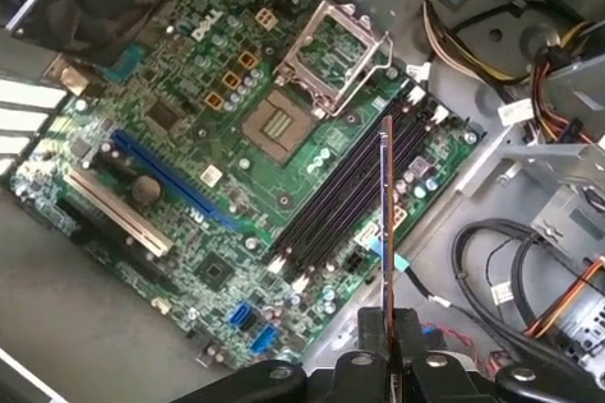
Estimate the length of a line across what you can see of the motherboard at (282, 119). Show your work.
Real size ≈ 24.8 cm
Edges: (135, 290), (366, 22)
Size in pixels = √((366 - 135)² + (290 - 22)²) = 354 px
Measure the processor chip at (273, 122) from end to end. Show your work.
Real size ≈ 3.9 cm
Edges: (257, 108), (300, 144)
Size in pixels = √((300 - 257)² + (144 - 108)²) = 56 px
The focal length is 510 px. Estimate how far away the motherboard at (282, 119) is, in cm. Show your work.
Depth = focal length × real size / size in pixels = 510 × 24.8 / 354 = 35.7 cm
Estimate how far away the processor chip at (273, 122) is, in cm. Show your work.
Depth = focal length × real size / size in pixels = 510 × 3.9 / 56 = 35.5 cm
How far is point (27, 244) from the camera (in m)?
0.33
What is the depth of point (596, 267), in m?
0.31
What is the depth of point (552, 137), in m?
0.34
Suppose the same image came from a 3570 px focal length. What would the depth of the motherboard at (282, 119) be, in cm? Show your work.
Depth = focal length × real size / size in pixels = 3570 × 24.8 / 354 = 250.1 cm
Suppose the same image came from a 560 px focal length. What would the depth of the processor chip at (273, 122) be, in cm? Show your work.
Depth = focal length × real size / size in pixels = 560 × 3.9 / 56 = 39.0 cm
